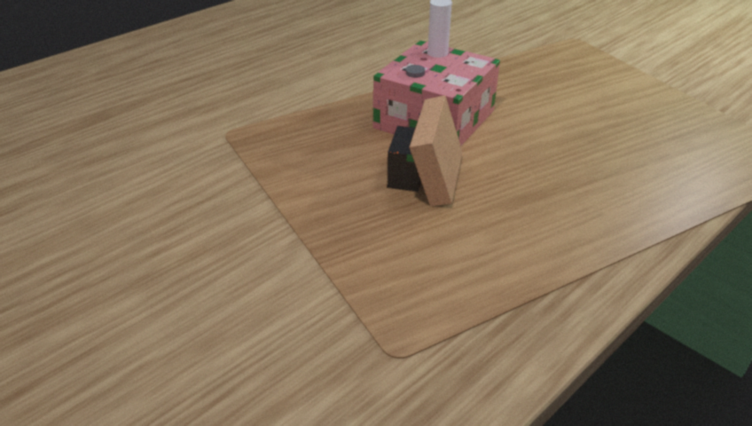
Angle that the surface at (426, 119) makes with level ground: 19 deg
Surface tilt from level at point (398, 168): 90 deg
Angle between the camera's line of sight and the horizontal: 38 deg
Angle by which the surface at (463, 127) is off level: 90 deg
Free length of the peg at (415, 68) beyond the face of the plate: 0.006 metres
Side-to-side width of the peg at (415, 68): 0.023 metres
